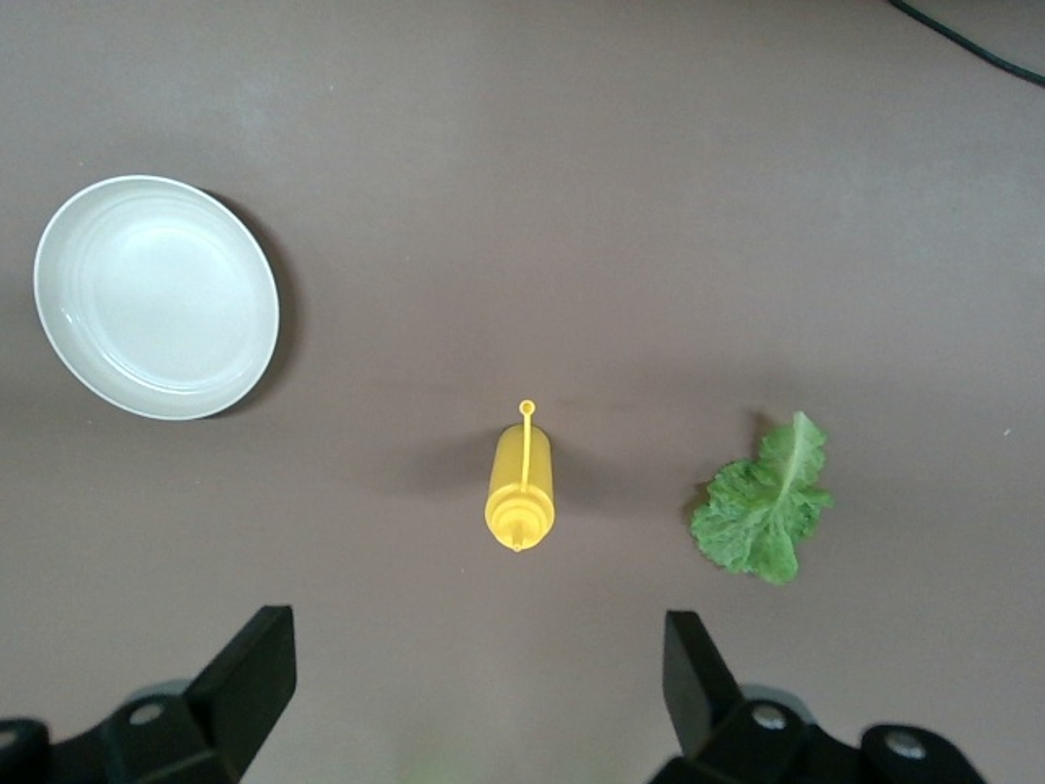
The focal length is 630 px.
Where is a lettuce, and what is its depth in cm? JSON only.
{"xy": [761, 508], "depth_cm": 55.9}
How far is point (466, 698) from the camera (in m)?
0.639
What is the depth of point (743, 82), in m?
0.490
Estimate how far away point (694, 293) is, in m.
0.533
